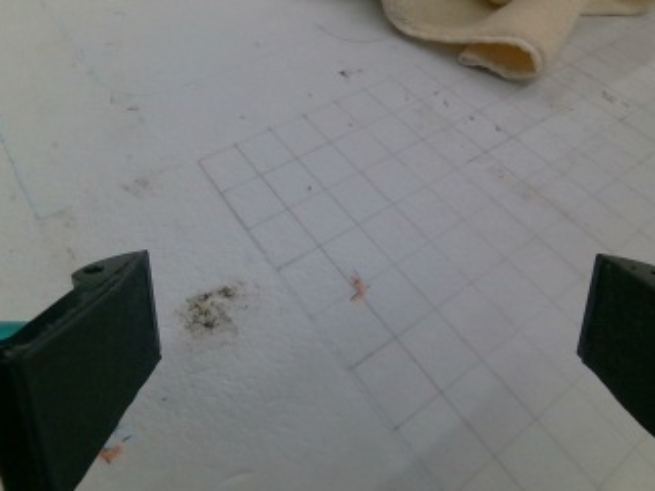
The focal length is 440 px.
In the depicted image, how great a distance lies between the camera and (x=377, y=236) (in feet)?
0.593

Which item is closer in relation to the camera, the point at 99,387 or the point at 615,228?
the point at 99,387

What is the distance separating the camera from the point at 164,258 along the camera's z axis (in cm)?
17.2

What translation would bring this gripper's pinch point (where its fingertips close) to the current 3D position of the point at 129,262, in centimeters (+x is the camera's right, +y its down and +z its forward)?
(-4.8, -0.3, -2.7)

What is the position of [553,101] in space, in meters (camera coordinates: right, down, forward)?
(0.123, -0.078, 0.241)

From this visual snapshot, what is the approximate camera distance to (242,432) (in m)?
0.133

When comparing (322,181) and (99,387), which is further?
(322,181)

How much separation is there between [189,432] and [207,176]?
110 millimetres

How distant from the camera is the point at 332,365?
0.147 metres

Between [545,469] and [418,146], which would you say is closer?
[545,469]

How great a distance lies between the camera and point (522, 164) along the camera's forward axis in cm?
20.9

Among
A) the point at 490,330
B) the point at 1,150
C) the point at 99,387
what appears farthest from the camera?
the point at 1,150

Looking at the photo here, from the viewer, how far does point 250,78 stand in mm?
242

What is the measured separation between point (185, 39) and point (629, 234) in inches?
10.01

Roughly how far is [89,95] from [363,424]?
213 mm

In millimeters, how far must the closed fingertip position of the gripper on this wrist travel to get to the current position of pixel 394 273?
59

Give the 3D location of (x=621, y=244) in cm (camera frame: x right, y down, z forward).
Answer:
(12.1, 0.0, 18.3)

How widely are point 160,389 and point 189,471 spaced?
2.8 centimetres

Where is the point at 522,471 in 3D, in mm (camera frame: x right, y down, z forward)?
(57, 66, 129)

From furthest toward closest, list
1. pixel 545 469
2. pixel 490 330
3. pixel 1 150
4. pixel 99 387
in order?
pixel 1 150
pixel 490 330
pixel 545 469
pixel 99 387

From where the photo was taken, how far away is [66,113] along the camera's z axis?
0.220m

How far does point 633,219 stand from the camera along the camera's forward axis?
0.628 ft

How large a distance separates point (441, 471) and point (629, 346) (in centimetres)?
6.9

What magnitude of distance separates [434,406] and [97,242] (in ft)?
0.459

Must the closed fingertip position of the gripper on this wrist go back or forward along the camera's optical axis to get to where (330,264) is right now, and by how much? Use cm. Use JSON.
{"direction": "forward", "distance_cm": 6.0}

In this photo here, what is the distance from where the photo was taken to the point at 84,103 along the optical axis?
0.224 m

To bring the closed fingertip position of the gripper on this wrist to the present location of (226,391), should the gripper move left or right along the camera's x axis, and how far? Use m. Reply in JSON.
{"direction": "left", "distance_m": 0.041}
